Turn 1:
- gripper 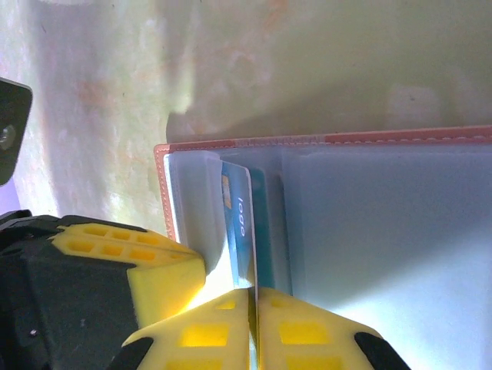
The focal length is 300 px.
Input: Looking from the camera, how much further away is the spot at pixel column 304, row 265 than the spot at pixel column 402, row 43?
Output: Approximately 2.8cm.
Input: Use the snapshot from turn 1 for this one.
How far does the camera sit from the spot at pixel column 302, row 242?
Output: Approximately 10.4cm.
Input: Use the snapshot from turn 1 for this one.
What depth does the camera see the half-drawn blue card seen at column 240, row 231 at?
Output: Approximately 10.8cm.
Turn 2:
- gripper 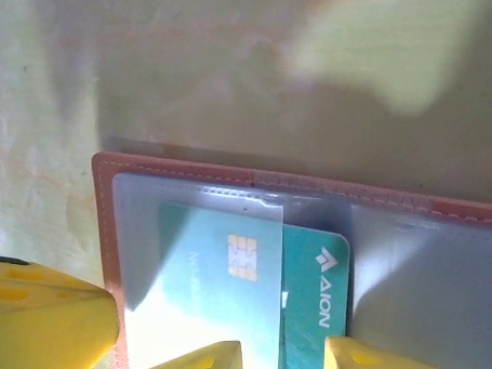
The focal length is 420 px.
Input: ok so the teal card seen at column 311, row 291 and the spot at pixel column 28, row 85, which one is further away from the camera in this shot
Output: The spot at pixel column 28, row 85.
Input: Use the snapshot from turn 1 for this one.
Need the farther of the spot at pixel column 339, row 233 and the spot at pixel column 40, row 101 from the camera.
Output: The spot at pixel column 40, row 101.
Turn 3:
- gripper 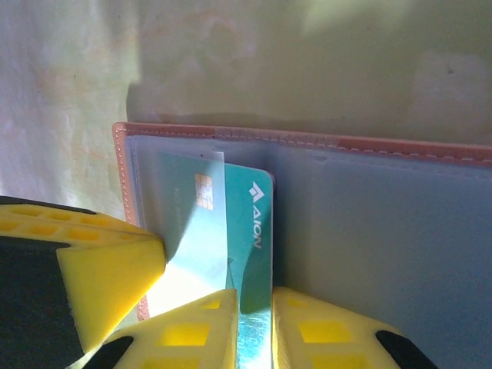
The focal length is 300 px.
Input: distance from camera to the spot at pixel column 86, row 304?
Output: Approximately 9.1cm.
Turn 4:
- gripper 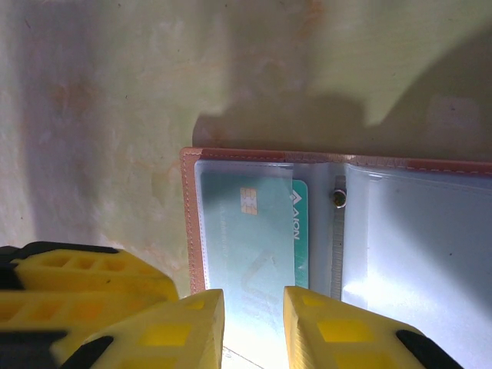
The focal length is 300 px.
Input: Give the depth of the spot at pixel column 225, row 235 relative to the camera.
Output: Approximately 13.4cm.
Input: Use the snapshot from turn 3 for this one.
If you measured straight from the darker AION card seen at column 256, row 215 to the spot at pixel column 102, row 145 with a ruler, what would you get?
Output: Approximately 10.4cm.
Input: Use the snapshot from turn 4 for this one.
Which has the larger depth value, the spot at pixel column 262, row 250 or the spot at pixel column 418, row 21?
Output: The spot at pixel column 262, row 250.
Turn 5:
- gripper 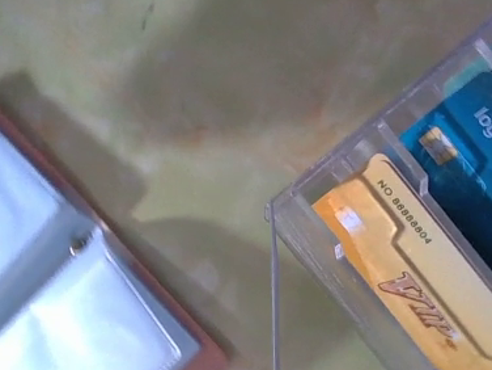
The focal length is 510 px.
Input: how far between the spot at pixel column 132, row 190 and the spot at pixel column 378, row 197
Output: Approximately 10.5cm.
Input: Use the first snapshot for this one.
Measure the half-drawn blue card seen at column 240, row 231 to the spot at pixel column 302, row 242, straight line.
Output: Approximately 2.2cm.
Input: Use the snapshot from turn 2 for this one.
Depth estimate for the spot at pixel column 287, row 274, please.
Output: Approximately 10.1cm.
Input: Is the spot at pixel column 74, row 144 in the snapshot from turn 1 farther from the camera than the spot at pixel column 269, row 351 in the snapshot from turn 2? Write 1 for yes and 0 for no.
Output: 1
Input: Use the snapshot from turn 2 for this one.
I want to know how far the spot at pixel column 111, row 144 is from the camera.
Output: Approximately 13.7cm.
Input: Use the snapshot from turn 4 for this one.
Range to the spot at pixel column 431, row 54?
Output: Approximately 8.4cm.
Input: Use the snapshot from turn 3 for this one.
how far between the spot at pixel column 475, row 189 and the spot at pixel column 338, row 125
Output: Approximately 3.2cm.
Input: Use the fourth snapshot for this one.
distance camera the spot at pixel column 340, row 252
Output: Approximately 10.4cm.
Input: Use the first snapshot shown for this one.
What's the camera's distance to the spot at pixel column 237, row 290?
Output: Approximately 8.7cm.
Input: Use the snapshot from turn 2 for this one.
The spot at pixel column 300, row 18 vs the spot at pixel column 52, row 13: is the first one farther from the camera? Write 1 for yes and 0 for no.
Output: 0
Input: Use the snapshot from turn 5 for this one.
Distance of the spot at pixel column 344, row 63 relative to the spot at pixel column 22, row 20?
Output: Approximately 13.5cm.
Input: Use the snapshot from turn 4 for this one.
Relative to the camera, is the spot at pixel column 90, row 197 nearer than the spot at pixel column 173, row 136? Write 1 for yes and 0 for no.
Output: 0
